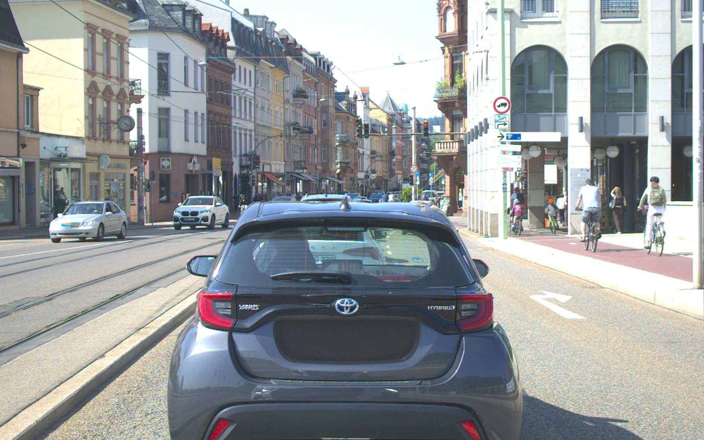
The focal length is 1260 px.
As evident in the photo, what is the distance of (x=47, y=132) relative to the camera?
59313 mm

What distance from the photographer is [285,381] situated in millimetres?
5939

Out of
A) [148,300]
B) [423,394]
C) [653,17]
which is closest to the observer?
[423,394]

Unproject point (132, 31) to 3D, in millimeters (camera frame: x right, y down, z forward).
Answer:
(-12622, -10602, 72898)

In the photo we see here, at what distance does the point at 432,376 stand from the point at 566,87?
132ft

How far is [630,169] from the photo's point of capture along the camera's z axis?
5340cm

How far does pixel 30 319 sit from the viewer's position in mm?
14812

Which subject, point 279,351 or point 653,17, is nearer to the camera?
point 279,351

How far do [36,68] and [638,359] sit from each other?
58838 millimetres

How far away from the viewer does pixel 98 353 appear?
11.3 metres

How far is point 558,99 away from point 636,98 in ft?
9.10

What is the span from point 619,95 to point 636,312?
1147 inches

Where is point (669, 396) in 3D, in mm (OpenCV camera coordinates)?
(2492, 1397, 9777)

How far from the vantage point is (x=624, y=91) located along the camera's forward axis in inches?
1768

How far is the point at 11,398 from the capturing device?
345 inches

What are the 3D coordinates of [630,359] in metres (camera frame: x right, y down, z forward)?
(2.70, 1.38, 12.08)

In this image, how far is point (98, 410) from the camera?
8.75 m

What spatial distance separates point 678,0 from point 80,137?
32628 mm

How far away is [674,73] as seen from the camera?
44.5 m

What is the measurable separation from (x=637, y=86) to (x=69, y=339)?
35.4 meters

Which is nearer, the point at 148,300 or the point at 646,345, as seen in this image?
the point at 646,345

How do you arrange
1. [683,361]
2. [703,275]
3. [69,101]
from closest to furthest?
[683,361], [703,275], [69,101]

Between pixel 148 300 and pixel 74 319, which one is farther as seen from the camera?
pixel 148 300
